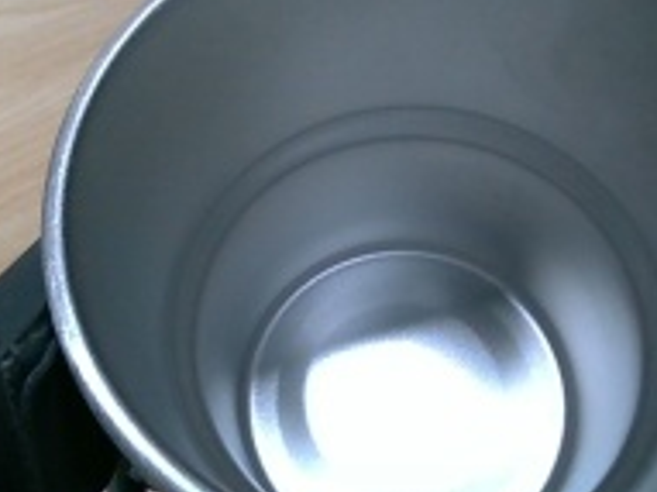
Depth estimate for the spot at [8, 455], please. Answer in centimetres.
Maybe 7 cm.

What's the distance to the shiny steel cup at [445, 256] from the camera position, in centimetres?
Estimated at 13 cm.

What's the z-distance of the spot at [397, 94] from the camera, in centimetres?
It's roughly 10 cm from the lens.

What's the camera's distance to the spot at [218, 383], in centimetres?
Maybe 11 cm.

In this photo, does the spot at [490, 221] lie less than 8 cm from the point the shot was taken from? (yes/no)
no

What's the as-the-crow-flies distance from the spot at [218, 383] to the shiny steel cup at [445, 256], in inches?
Straight line: 2 in.

